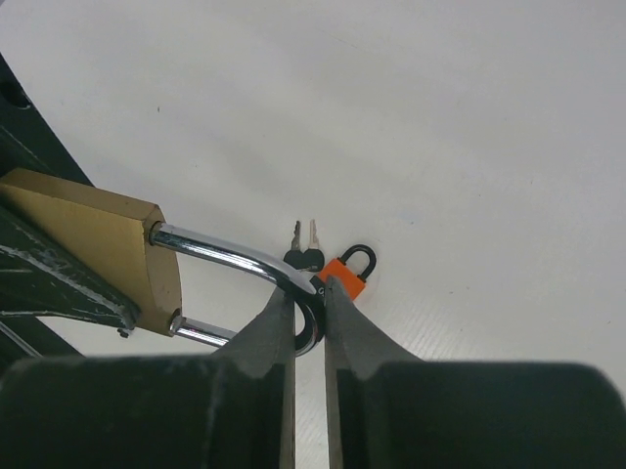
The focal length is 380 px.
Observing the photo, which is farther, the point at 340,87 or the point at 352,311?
the point at 340,87

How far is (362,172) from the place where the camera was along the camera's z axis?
0.40 metres

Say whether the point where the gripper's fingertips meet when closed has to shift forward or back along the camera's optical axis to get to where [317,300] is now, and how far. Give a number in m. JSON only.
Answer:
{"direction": "back", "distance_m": 0.027}

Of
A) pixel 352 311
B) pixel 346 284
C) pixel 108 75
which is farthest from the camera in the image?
pixel 108 75

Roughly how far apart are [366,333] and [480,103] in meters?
0.38

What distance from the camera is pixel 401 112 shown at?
40.2cm

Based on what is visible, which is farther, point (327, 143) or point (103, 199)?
point (327, 143)

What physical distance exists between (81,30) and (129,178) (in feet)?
0.71

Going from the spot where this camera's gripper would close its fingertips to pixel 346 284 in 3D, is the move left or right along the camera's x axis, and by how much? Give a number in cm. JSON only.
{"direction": "right", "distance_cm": 3.2}

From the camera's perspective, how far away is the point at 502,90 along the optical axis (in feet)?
1.29

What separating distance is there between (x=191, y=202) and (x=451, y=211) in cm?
27.3

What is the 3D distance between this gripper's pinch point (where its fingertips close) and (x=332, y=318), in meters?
0.05

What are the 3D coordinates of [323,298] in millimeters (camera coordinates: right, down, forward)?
(3, 19, 121)

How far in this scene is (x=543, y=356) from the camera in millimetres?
345

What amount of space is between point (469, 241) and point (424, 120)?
0.14m

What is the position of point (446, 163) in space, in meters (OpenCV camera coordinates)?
(0.135, -0.077, 0.387)

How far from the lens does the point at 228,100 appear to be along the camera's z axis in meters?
0.43

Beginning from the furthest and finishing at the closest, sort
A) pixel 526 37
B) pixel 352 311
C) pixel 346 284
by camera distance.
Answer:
pixel 526 37 > pixel 346 284 > pixel 352 311

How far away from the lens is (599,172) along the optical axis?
366mm

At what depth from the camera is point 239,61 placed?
438 mm

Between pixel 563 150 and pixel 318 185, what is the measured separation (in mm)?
246

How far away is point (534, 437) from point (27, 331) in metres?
0.52

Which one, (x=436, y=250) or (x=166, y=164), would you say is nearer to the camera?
(x=436, y=250)

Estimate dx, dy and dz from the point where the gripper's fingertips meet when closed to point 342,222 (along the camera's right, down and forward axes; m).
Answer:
(0.031, -0.035, 0.241)

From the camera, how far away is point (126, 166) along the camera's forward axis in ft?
1.42

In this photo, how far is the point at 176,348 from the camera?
391 millimetres

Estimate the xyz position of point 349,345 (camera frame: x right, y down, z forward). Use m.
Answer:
(0.008, 0.023, 0.082)
